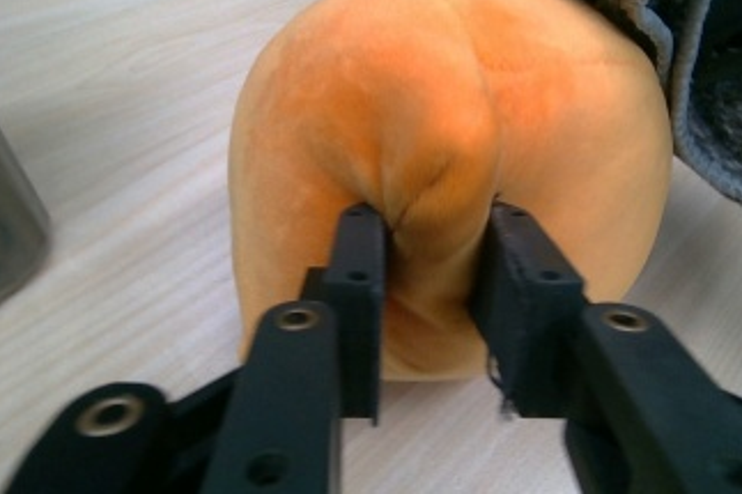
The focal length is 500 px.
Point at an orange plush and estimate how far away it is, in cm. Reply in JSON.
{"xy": [451, 93], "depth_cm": 8.2}
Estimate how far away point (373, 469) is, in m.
0.157
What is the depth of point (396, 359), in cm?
10.6
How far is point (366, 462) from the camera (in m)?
0.158
